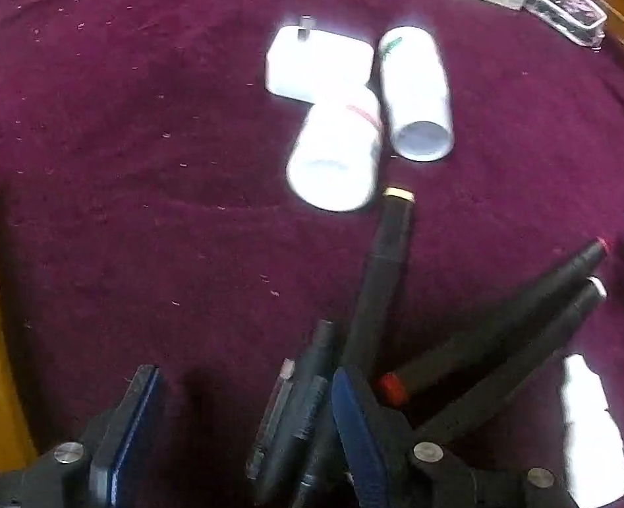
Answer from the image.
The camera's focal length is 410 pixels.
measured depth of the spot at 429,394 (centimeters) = 13.8
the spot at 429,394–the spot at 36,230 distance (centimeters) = 18.3
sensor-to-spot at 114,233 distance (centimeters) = 15.9
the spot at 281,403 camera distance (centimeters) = 12.7
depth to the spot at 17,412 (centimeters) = 11.3
